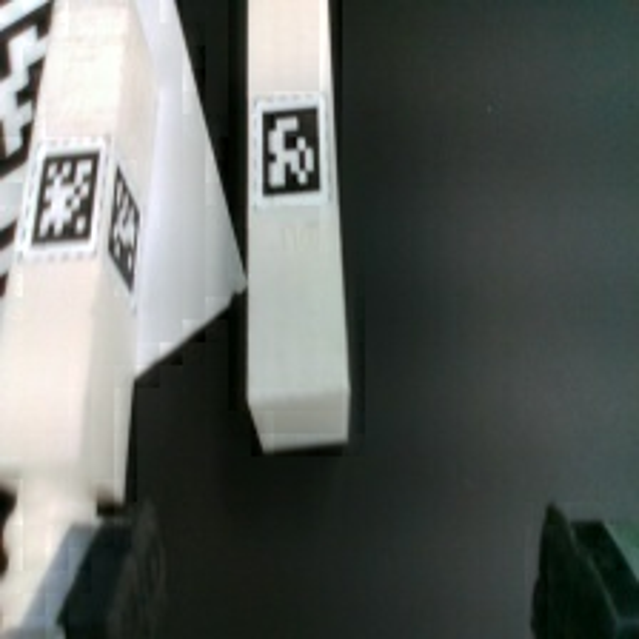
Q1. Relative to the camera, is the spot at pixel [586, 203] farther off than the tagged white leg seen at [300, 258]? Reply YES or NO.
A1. YES.

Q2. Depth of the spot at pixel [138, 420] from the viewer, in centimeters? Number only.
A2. 16.4

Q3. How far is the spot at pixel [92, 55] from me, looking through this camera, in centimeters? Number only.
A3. 16.7

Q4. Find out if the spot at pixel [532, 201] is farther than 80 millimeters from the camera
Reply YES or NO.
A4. YES.

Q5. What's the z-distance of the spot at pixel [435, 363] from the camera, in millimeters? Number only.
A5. 166

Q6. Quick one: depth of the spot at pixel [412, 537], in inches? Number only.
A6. 6.0

